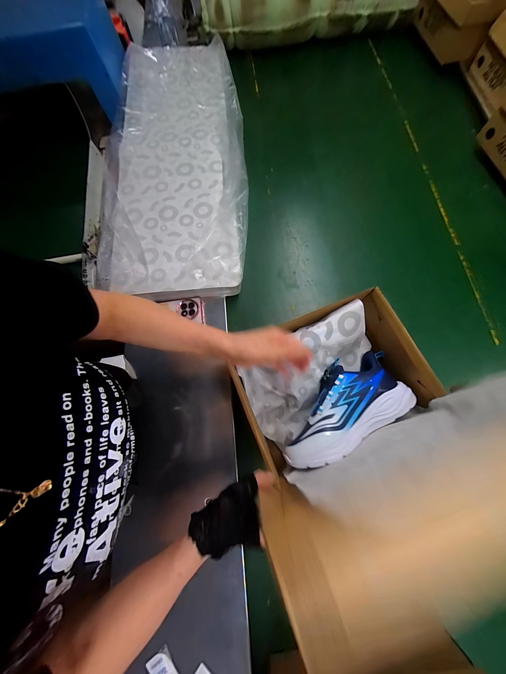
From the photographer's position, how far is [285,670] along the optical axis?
349 mm

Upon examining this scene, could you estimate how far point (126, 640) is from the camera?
0.248 m

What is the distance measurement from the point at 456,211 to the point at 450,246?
171 millimetres

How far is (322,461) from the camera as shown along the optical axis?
0.363 metres

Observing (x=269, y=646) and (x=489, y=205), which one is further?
(x=489, y=205)

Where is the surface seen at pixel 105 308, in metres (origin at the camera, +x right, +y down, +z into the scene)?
(-0.206, -0.039, 0.319)

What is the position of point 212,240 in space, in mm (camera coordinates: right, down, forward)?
(-93, -224, 530)

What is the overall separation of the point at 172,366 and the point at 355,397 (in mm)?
453

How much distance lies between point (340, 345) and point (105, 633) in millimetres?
490

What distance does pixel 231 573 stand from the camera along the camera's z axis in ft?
1.316

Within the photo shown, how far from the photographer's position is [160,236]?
559 millimetres

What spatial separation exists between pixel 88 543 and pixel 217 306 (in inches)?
18.66

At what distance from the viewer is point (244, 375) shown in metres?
0.432

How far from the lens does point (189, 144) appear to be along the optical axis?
0.635 metres

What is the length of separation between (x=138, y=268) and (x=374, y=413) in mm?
571

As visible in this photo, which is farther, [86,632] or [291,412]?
[291,412]

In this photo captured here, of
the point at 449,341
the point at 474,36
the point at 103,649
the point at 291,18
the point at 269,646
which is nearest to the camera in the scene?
the point at 103,649

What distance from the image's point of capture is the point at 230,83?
2.298 ft

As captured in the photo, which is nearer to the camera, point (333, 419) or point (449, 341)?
point (333, 419)

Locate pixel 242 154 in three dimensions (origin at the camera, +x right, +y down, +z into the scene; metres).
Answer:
(-0.029, -0.493, 0.617)

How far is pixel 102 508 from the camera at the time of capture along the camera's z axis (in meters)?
0.225

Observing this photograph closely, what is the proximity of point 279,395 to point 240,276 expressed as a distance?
0.897 ft

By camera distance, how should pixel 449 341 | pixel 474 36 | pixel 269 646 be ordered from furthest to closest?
pixel 474 36 → pixel 449 341 → pixel 269 646
